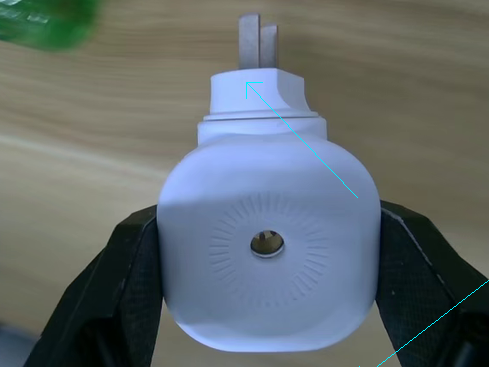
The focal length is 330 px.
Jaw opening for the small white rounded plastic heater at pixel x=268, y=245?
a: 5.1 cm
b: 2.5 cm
a

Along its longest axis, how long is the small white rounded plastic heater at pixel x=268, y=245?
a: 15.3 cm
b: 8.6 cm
b

